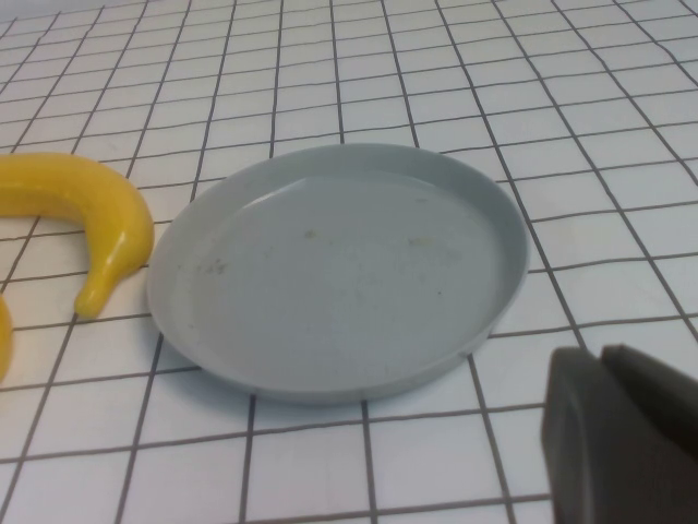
Between the surface at (489,42) and the surface at (478,250), which is nearer the lens?

the surface at (478,250)

How far is the surface at (478,250) located from the surface at (696,301)?

10.1 cm

What's the distance from my viewpoint to the surface at (696,301)?

30.3 cm

